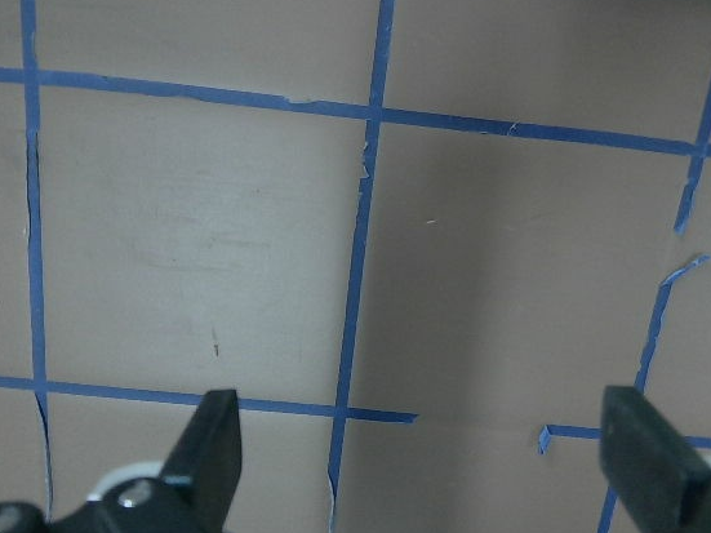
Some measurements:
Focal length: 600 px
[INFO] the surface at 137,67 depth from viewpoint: 16.5 inches
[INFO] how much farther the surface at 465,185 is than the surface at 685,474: 13.2 inches
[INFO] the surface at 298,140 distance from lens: 17.0 inches
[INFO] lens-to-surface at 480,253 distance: 17.9 inches
